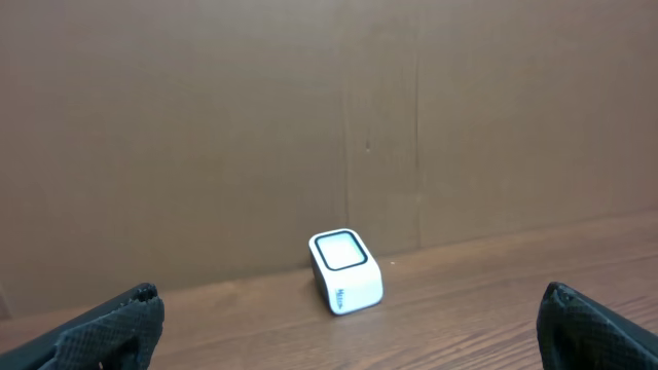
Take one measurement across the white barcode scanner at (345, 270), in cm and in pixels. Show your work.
Real size ≈ 13.9 cm
Edges: (332, 230), (359, 309)
Size in pixels = sqrt((359 - 332)^2 + (309 - 230)^2) = 83 px
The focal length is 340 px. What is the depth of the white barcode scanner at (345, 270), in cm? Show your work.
Depth = focal length * real size / size in pixels = 340 * 13.9 / 83 = 56.9 cm
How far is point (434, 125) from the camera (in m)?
0.645
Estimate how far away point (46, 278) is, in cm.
59.8
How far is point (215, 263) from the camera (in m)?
0.642
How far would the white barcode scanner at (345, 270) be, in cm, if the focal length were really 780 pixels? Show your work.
Depth = focal length * real size / size in pixels = 780 * 13.9 / 83 = 130.6 cm
